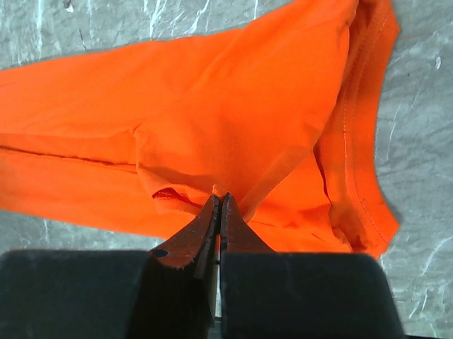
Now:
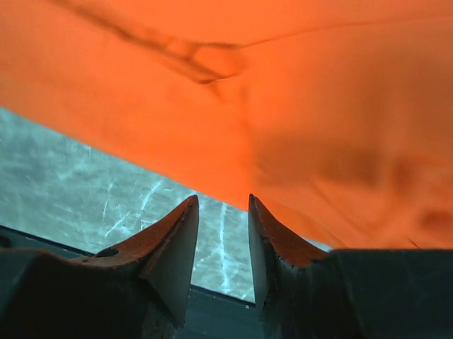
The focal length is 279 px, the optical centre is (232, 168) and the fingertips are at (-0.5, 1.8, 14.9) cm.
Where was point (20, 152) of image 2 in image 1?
[80, 247]
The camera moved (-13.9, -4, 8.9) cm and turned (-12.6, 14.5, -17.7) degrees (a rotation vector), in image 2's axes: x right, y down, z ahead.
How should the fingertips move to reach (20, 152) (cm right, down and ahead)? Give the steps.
Same point in image 1: (80, 247)
Lens distortion: small
Corrected for the turn = (80, 247) rotated by (12.6, -14.5, 17.7) degrees = (-35, 123)
Disparity in x = -35 − 20 = -55 px
Pixels from centre = -35 − 232 = -267 px
Depth = (focal length × move right − pixels from centre × move ahead) ÷ disparity = (279 × (-13.9) − (-267) × 8.9) ÷ (-55) = (-3878.1 − (-2376.3)) ÷ (-55) = -1501.8 ÷ (-55) = 27.3 cm
Right of the camera ≈ -21.1 cm
Down from the camera ≈ -1.5 cm
Offset = (right, down, depth) − fingertips = (-21.1, -1.5, 27.3) − (-0.5, 1.8, 14.9) = (-20.6, -3.3, 12.4) cm
If I closed now, would that point be between the fingertips? no
